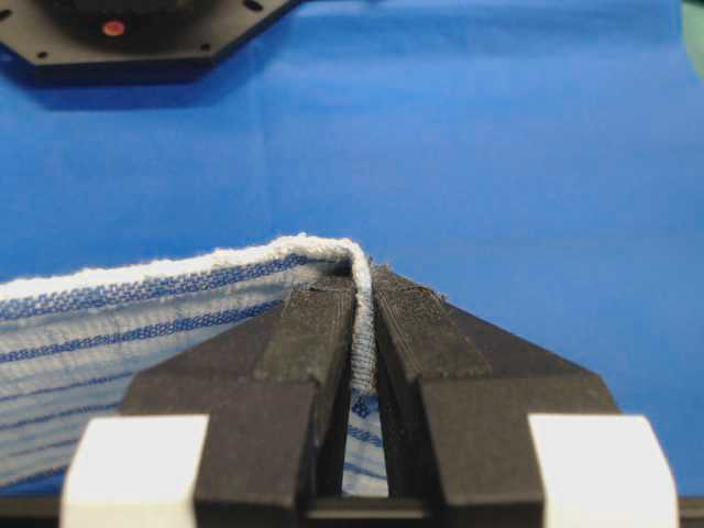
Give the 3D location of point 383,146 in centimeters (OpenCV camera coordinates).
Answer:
(2.0, -5.2, 32.4)

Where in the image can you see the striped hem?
(362, 319)

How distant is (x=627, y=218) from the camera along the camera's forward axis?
30.9cm

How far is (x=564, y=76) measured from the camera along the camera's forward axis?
35.1cm

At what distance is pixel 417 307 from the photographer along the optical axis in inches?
4.70

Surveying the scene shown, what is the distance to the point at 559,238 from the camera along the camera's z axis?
30.3 centimetres

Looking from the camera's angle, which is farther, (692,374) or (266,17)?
(266,17)

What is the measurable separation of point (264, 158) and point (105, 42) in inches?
3.86

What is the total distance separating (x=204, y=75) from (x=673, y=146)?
0.228m

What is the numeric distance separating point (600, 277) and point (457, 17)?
16.3 cm

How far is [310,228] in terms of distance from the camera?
30.5 cm

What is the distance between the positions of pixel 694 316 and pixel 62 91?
301mm

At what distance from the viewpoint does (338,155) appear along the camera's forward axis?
32.1cm

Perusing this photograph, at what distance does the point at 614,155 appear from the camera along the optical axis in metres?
0.326

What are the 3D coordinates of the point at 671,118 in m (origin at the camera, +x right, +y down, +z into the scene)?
(0.162, -0.069, 0.339)

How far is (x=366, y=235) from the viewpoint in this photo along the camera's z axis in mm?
303
